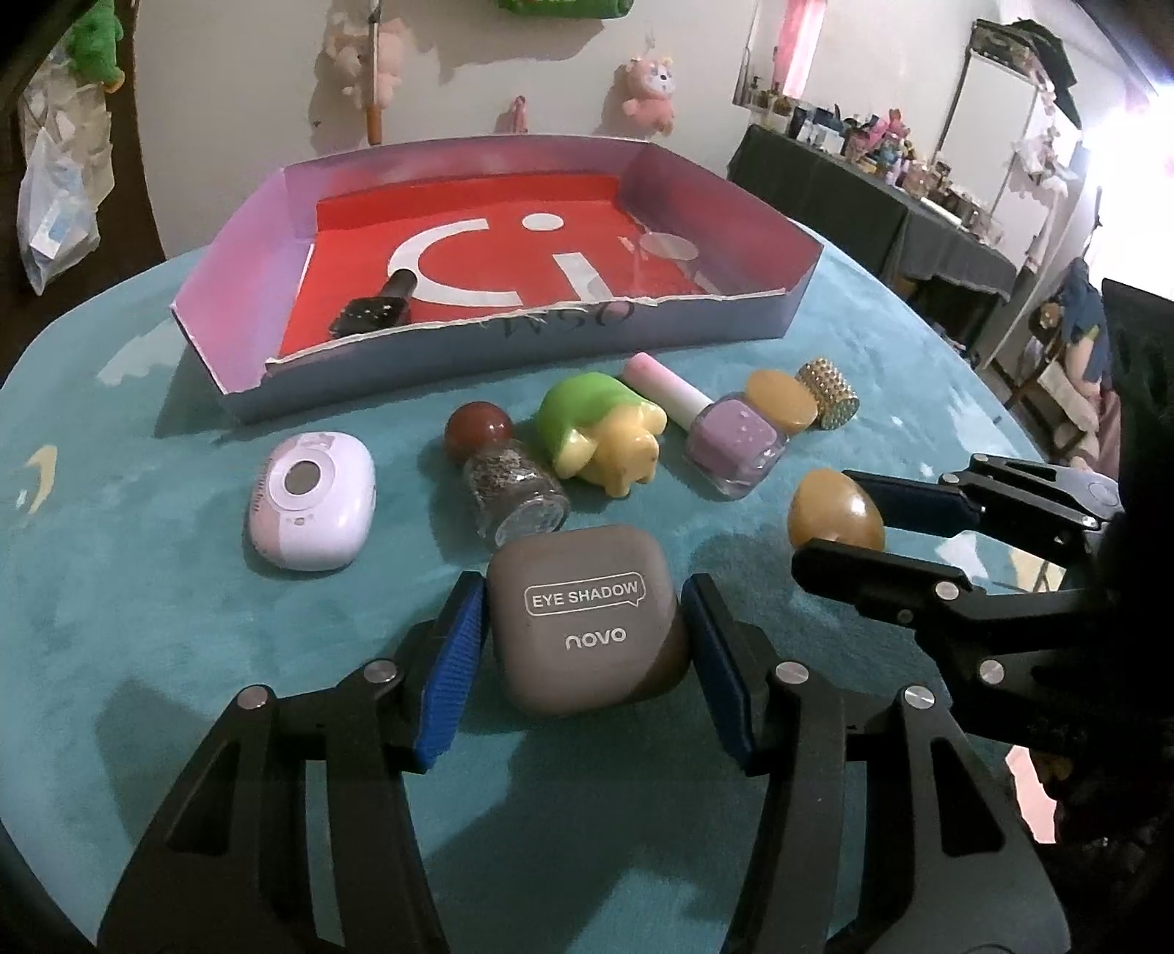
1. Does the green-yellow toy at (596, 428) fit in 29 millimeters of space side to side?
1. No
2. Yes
1. No
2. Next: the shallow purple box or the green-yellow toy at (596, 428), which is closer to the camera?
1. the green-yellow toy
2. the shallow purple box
1. the green-yellow toy
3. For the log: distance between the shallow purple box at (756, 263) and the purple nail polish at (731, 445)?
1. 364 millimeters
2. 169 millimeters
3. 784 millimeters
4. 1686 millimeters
2. 169 millimeters
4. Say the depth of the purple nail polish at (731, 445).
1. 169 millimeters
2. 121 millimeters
1. 169 millimeters
